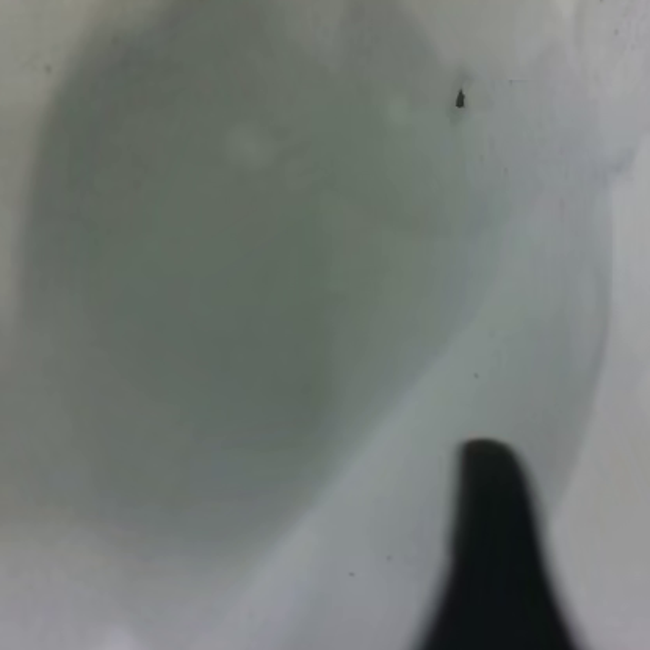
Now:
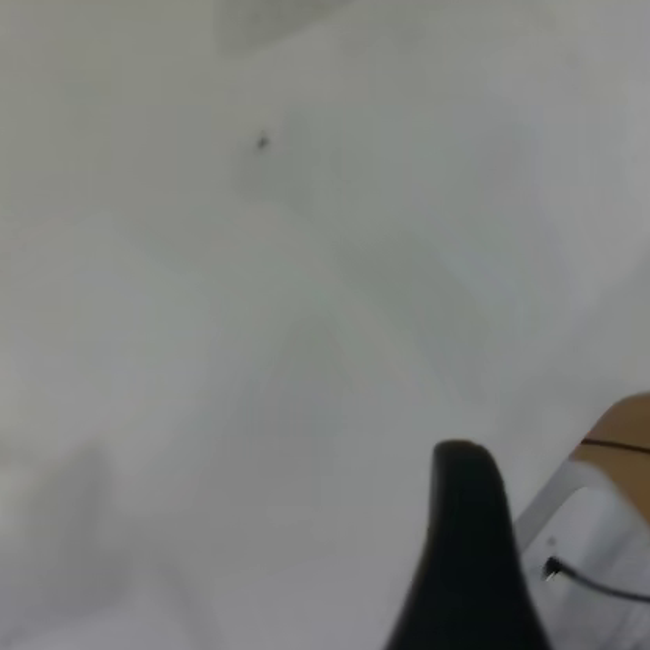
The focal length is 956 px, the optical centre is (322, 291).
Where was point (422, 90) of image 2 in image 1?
[636, 44]
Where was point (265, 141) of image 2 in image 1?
[462, 98]
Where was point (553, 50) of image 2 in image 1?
out of view
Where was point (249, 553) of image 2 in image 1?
out of view
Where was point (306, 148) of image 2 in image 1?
[509, 115]
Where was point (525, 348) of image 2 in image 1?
out of view
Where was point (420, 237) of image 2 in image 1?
[608, 290]
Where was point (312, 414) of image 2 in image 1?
hidden
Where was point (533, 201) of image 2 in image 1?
out of view
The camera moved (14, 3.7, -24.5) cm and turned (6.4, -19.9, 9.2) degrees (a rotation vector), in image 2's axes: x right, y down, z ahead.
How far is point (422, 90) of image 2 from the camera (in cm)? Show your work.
Match in image 1: (636, 44)
Lens distortion: small
With the camera's turn undone = (636, 44) rotated by (-6.4, 19.9, -9.2) degrees = (1006, 36)
Disparity in x = 1006 − 422 = 584 px
Pixels from centre = 1006 − 322 = 684 px
Depth = (focal length × move right − pixels from centre × move ahead) / disparity = (956 × 14 − 684 × (-24.5)) / 584 = (13384 − (-16758)) / 584 = 30142 / 584 = 51.6 cm
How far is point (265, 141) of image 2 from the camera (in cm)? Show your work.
Match in image 1: (462, 98)
Lens distortion: small
With the camera's turn undone = (462, 98) rotated by (-6.4, 19.9, -9.2) degrees = (798, 142)
Disparity in x = 798 − 265 = 533 px
Pixels from centre = 798 − 322 = 476 px
Depth = (focal length × move right − pixels from centre × move ahead) / disparity = (956 × 14 − 476 × (-24.5)) / 533 = (13384 − (-11662)) / 533 = 25046 / 533 = 47.0 cm
